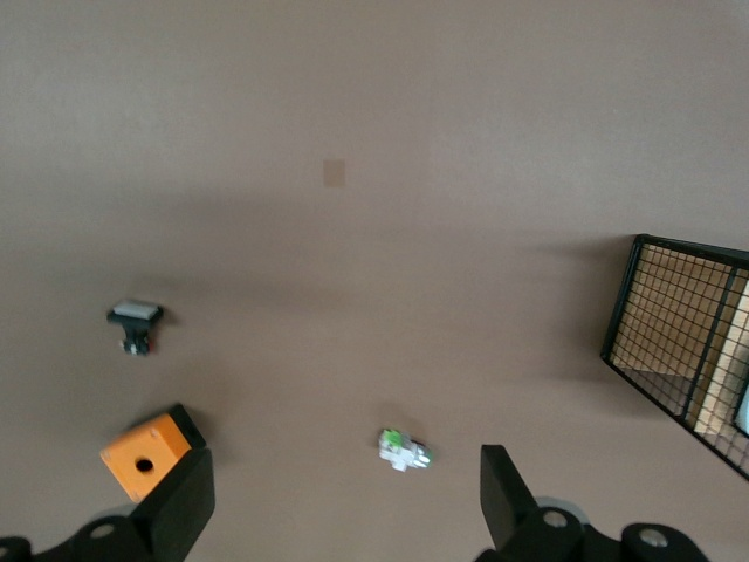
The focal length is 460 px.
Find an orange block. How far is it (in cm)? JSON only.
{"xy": [142, 456], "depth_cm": 51.4}
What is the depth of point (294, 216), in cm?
51.2
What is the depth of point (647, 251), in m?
0.511
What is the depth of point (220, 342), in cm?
55.1
